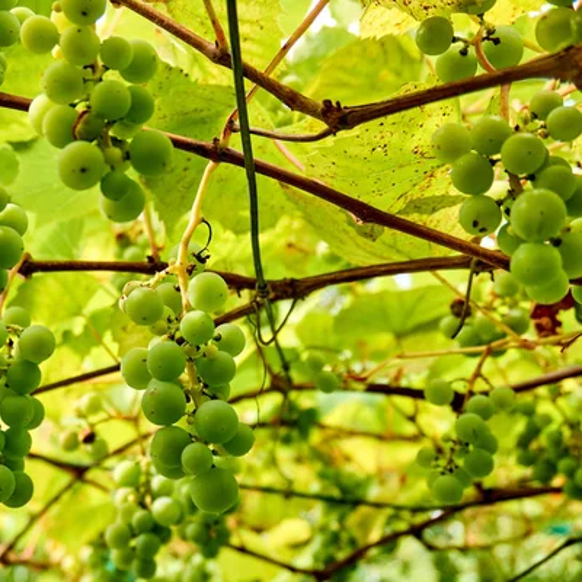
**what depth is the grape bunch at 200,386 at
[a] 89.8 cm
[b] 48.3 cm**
[b]

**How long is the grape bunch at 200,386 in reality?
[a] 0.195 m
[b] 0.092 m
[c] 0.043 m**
[b]

